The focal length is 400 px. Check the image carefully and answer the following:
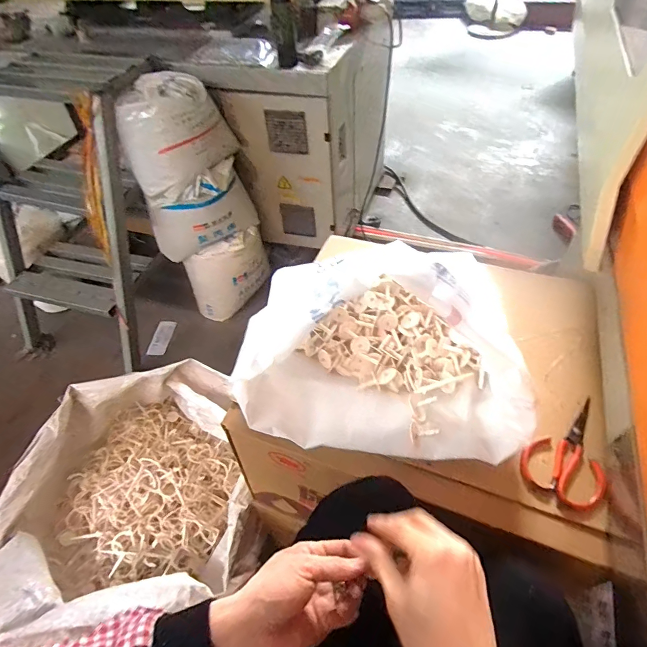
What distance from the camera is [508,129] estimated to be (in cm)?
238.6

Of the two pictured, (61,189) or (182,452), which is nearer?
(182,452)

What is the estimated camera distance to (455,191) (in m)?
2.213

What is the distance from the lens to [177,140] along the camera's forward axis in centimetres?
112.1

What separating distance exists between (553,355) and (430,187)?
1737 mm

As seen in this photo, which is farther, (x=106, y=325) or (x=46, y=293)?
(x=106, y=325)

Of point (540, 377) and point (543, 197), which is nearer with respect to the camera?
point (540, 377)

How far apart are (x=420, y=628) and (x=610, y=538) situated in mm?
431

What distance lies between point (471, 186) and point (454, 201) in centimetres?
14.4

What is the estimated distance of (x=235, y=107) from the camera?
122.2cm

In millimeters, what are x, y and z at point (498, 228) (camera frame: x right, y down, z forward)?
(1003, -542, 2305)

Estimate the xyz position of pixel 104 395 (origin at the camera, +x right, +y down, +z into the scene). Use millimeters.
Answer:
(-588, 193, 1079)

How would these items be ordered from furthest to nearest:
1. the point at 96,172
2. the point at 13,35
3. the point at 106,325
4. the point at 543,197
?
1. the point at 543,197
2. the point at 106,325
3. the point at 96,172
4. the point at 13,35

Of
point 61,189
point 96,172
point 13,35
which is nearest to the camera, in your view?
point 13,35

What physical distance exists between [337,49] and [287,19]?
18.0 centimetres

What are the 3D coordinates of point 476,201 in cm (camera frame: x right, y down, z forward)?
(83.4, -66.2, 219.0)

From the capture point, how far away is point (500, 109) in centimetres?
244.1

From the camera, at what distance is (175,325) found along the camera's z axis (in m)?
1.836

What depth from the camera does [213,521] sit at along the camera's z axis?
111.0 centimetres

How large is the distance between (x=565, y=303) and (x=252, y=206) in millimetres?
1146

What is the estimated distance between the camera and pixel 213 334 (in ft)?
6.513

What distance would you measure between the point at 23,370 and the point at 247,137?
1.312m

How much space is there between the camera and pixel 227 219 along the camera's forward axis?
1482 mm
